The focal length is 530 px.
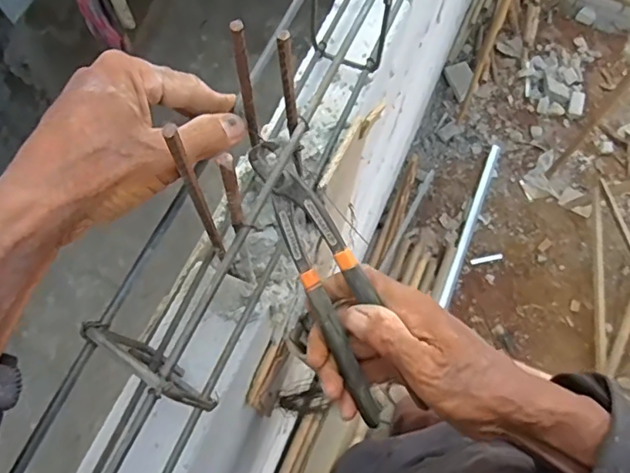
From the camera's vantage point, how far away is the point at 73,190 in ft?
0.849

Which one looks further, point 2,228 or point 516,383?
point 516,383

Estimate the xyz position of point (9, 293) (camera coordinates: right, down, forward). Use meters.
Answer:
(-0.146, 0.027, 0.254)

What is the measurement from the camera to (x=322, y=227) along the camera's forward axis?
37.6 cm

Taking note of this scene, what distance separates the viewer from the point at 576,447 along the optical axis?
1.157 feet

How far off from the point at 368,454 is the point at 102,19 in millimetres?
2307

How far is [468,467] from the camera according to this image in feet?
1.412

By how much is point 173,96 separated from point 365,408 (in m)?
0.257

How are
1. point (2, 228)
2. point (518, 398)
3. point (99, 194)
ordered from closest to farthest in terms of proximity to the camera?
point (2, 228) < point (99, 194) < point (518, 398)

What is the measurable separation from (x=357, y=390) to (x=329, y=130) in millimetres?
229

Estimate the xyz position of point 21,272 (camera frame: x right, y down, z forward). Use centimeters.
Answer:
(-14.2, 1.7, 25.6)

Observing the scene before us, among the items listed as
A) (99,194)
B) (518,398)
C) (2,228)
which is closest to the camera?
(2,228)

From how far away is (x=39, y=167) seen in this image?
0.846 feet

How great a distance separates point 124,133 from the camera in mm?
275

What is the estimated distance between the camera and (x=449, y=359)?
343 millimetres

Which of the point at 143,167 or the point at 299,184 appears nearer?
the point at 143,167

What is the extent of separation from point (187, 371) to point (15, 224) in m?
0.211

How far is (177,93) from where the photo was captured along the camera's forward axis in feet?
1.050

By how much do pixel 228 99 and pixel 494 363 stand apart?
0.246 meters

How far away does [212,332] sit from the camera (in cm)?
44.1

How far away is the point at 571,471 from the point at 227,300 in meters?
0.279

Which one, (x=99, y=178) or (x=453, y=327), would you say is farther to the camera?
(x=453, y=327)

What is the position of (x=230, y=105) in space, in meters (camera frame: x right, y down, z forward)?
(-0.057, -0.089, 0.353)
